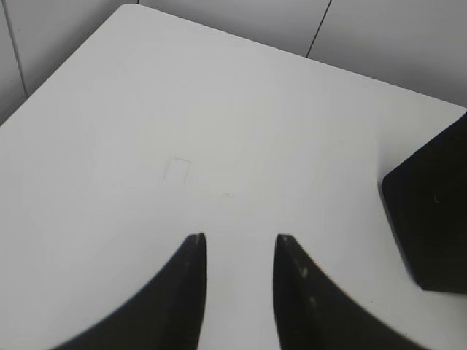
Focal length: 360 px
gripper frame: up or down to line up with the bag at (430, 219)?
Down

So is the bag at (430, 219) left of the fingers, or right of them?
Right

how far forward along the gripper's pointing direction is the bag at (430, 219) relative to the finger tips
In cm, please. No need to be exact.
~25 cm

